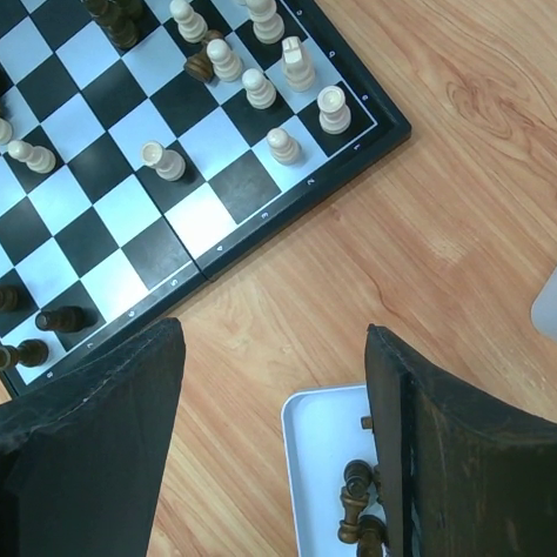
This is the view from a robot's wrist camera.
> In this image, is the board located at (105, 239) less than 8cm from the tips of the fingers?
No
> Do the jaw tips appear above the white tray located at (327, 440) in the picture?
Yes
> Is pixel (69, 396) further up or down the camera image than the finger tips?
Down
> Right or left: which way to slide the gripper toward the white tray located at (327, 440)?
right
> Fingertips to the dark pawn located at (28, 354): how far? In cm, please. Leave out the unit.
20.4
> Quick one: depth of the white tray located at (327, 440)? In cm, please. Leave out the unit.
28.9
